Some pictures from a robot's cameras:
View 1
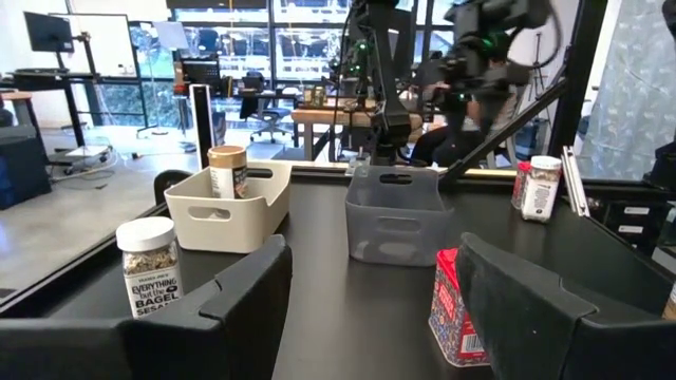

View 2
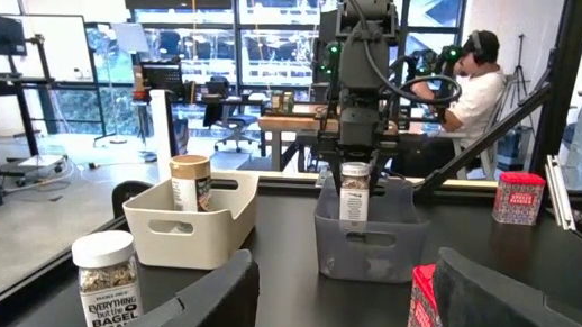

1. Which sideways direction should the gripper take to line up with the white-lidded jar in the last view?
left
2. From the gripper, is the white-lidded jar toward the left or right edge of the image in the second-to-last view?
left
